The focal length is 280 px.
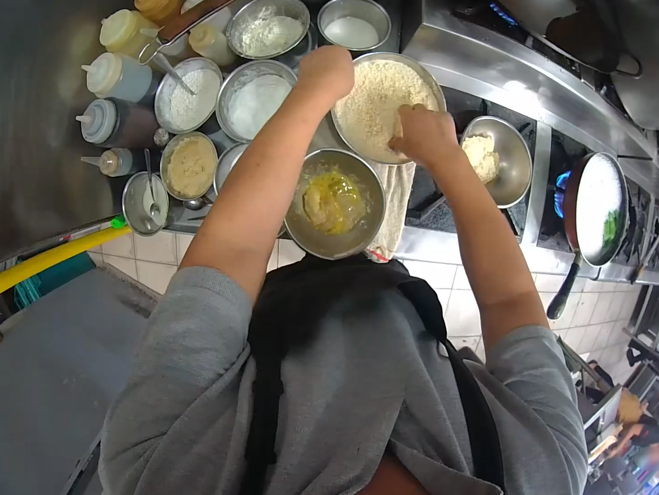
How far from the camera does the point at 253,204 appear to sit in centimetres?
25.7

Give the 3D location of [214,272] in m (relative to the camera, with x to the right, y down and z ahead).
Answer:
(-0.096, 0.021, 0.220)

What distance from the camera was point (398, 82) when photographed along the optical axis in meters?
0.430

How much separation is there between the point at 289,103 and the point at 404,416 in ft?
1.120

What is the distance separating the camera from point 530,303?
0.888ft

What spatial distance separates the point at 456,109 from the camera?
0.469 meters

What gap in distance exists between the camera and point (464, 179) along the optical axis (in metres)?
0.323

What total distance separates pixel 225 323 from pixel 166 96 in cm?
44.0

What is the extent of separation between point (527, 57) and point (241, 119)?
20.32 inches

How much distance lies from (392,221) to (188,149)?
16.11 inches

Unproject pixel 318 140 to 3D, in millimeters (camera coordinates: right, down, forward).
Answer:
(-19, -187, 466)

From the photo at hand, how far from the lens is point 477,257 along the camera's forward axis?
0.317m

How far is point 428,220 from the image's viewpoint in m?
0.525

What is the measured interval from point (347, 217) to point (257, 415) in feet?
1.263

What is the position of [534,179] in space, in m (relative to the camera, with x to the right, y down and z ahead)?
(0.474, -0.158, 0.504)

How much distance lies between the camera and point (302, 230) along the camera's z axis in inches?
18.48

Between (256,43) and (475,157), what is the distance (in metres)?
0.463

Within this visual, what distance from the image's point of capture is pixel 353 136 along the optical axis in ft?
1.472
